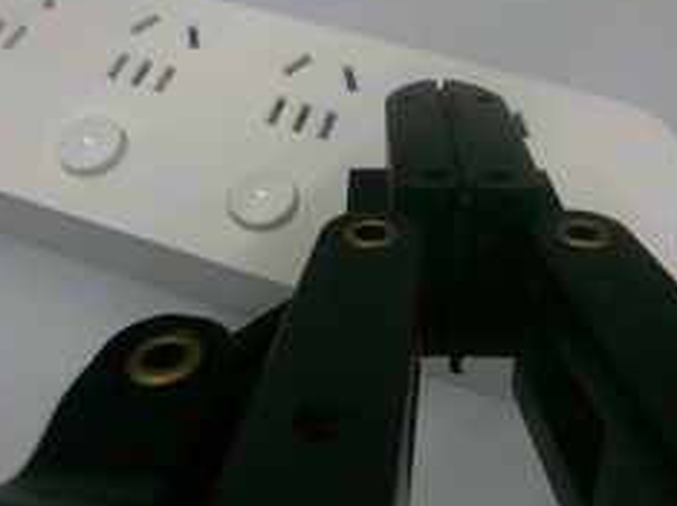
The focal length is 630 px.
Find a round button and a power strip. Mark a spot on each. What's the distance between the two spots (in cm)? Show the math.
Round button: at (261, 200), depth ≈ 13.5 cm
Power strip: at (137, 119), depth ≈ 14.7 cm
Gap across the image ≈ 3.7 cm
Depth gap = 14.7 - 13.5 = 1.2 cm
Distance = √(gap across the image² + depth gap²) = √(3.7² + 1.2²) = 3.9 cm
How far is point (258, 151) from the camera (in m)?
0.14
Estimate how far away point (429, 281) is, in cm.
8.7
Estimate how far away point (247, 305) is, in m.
0.15
